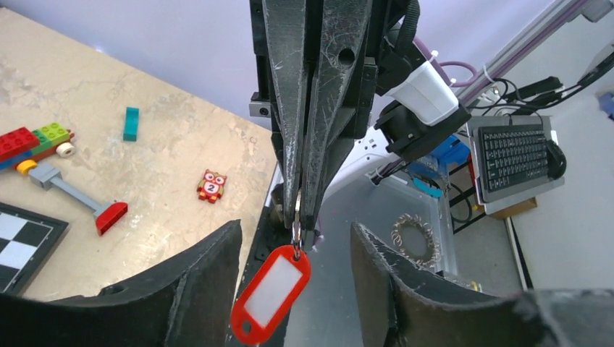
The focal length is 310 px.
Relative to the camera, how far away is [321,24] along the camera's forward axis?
0.486ft

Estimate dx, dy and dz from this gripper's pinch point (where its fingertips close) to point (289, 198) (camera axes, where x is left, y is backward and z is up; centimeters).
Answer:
(0.2, 0.8, 1.4)

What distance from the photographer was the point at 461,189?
8.100 feet

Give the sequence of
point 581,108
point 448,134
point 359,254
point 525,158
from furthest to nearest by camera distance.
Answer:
1. point 581,108
2. point 525,158
3. point 448,134
4. point 359,254

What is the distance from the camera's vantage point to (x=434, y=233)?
93.9cm

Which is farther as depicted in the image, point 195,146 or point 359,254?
point 195,146

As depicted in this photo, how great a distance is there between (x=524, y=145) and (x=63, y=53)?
1082mm

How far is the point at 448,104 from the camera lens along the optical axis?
43.5 centimetres

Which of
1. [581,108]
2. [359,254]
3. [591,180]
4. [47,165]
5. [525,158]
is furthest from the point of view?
[581,108]

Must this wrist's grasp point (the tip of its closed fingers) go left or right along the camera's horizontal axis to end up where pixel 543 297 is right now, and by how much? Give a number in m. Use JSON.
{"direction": "right", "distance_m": 0.033}

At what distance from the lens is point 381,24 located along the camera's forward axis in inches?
6.69

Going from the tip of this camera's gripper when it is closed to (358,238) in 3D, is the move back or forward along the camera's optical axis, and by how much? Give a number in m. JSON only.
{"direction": "back", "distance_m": 0.027}

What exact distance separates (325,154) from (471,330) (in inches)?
4.22

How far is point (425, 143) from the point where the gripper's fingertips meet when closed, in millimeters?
395

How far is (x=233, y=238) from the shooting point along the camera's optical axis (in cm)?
12.9

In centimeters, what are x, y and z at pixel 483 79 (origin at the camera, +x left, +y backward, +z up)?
(-35.5, -64.0, 20.0)

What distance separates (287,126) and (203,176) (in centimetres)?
60.7

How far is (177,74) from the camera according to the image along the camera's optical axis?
80.4cm

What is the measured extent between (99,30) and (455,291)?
936 mm

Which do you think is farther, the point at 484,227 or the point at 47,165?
the point at 484,227

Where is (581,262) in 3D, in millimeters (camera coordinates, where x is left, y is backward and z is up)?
(-1817, -2071, -579)

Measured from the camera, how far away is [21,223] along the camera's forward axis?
0.490 meters

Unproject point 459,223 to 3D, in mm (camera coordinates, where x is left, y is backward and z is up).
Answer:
(-1104, -2316, -356)

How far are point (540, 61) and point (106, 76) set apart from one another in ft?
8.124

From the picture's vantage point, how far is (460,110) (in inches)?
17.76

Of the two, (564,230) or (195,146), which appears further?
(564,230)

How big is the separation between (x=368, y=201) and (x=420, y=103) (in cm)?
49.6
